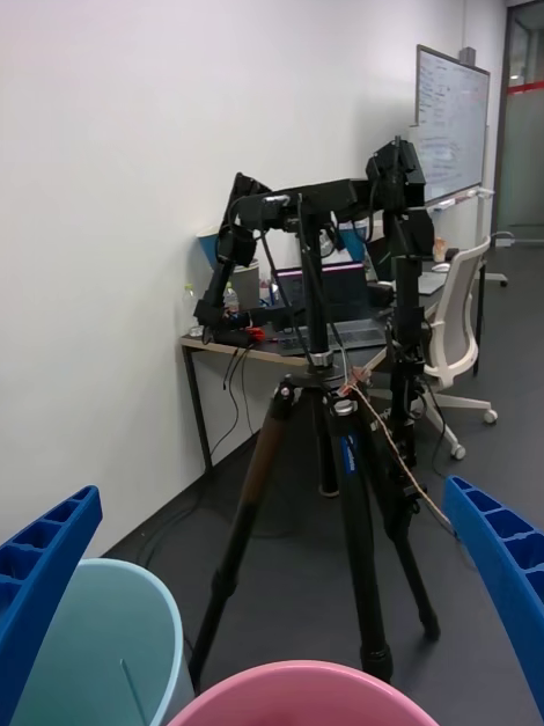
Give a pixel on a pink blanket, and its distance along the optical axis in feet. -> No pink blanket in view, so I can't say.
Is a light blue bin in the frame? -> Yep
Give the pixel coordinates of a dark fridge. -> This image doesn't seem to have a dark fridge in it.
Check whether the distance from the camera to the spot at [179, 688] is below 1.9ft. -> Yep
